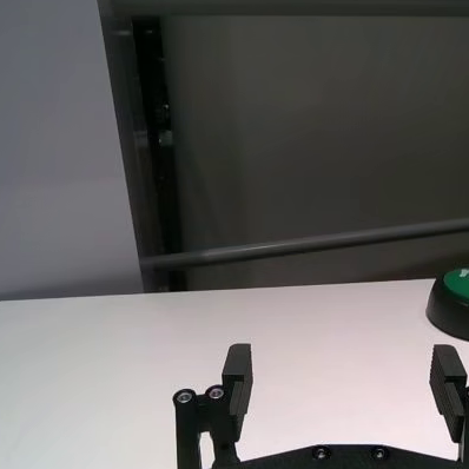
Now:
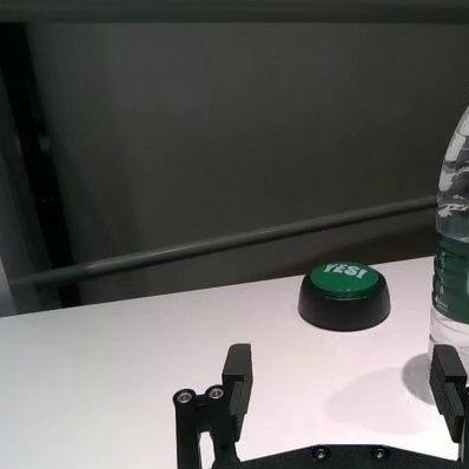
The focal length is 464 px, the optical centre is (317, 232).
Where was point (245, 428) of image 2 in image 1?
[386, 438]
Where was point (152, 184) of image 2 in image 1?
[263, 178]
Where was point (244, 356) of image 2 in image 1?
on the gripper
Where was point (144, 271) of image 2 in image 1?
[248, 263]
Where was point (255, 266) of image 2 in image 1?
[356, 267]
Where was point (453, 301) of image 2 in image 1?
out of view
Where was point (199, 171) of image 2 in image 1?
[309, 167]
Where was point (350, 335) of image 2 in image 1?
out of view
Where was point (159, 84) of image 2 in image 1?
[277, 78]
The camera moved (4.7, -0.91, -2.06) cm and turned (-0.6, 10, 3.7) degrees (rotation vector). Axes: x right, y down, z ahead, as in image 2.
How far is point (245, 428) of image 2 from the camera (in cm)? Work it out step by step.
Match in image 1: (386, 438)
Lens distortion: small
Corrected for the turn = (386, 438) rotated by (0.6, -10, -3.7) degrees = (317, 427)
Parallax in x = 317 - 245 = 72 px
Pixels from centre = 317 - 317 = 0 px
Depth = (focal length * move right - pixels from centre * move ahead) / parallax = (464 * 4.7 - 0 * (-2.06)) / 72 = (2180.8 - 0) / 72 = 2180.8 / 72 = 30.3 cm
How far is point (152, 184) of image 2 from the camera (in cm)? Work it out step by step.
Match in image 1: (263, 178)
Lens distortion: small
Corrected for the turn = (263, 178) rotated by (0.6, -10, -3.7) degrees = (175, 177)
Parallax in x = 175 - 152 = 23 px
Pixels from centre = 175 - 317 = -142 px
Depth = (focal length * move right - pixels from centre * move ahead) / parallax = (464 * 4.7 - (-142) * (-2.06)) / 23 = (2180.8 - 292.52) / 23 = 1888.28 / 23 = 82.1 cm
